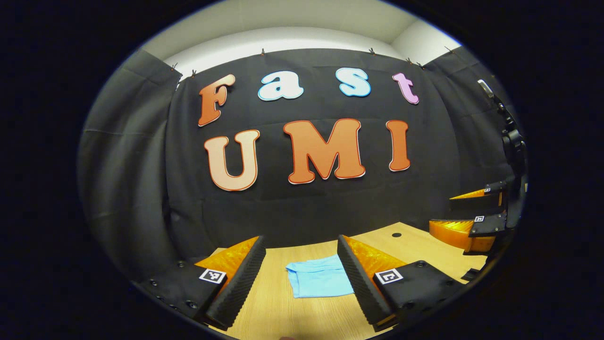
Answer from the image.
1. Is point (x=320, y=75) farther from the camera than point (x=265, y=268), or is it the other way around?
point (x=320, y=75)
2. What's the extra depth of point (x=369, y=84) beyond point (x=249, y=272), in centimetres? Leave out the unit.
58.3
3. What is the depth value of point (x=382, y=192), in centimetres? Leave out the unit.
72.7
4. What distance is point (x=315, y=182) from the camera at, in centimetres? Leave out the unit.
70.1
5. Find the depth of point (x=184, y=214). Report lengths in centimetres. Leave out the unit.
65.4
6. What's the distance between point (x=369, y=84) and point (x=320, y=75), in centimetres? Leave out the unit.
29.6
